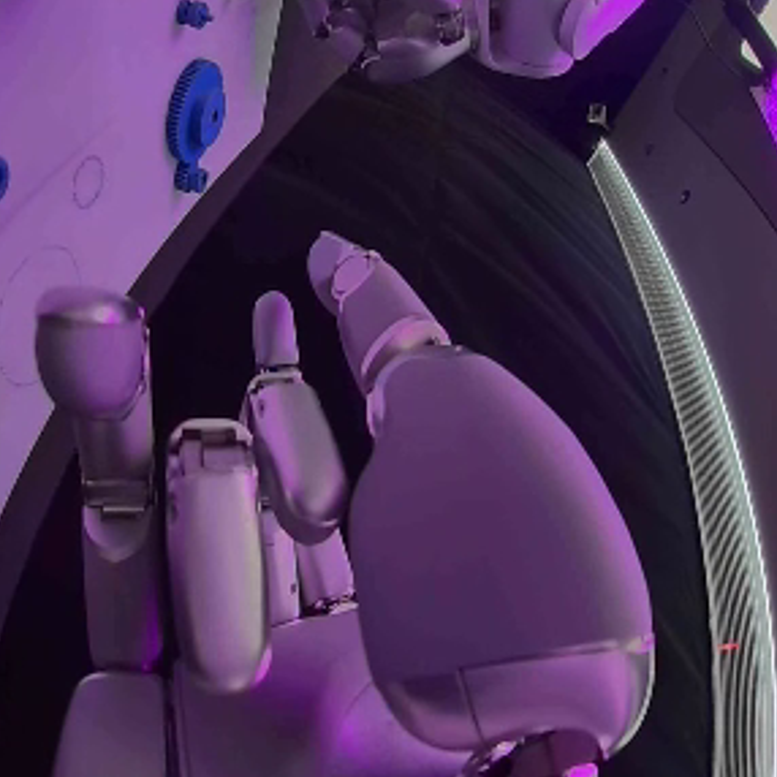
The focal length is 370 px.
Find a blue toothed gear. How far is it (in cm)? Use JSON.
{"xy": [194, 115], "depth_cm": 20.0}
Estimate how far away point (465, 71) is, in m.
2.229
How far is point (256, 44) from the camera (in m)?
0.259
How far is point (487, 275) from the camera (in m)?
1.065
